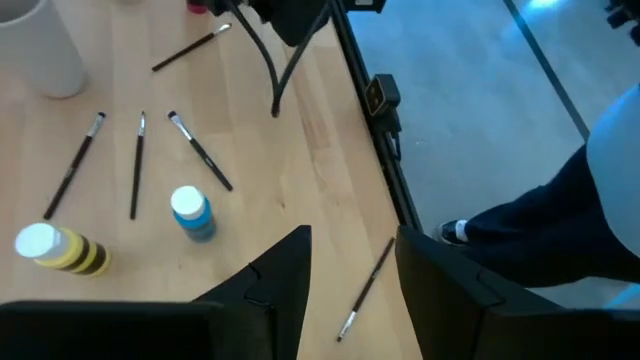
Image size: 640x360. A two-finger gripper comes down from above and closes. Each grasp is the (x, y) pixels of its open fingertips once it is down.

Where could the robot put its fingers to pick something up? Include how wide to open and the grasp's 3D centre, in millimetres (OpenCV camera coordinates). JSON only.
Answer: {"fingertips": [[38, 280], [78, 220]], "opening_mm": 54, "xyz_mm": [-226, 57, 274]}

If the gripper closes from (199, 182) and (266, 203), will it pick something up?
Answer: No

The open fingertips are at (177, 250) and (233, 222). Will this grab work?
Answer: No

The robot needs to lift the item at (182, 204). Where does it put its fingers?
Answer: [[165, 226], [220, 199]]

